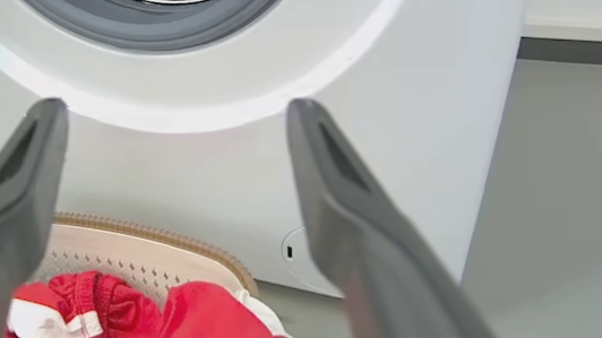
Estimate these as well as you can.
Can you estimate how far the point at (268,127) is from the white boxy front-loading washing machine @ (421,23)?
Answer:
16 centimeters
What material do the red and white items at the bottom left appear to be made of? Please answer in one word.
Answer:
Fabric
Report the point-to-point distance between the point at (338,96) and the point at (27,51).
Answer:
32 centimeters
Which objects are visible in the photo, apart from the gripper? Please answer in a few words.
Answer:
Washing machine, laundry basket, red and white clothes
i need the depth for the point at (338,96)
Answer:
47 centimeters
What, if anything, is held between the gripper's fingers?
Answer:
Nothing
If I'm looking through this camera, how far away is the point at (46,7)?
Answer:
49 centimeters
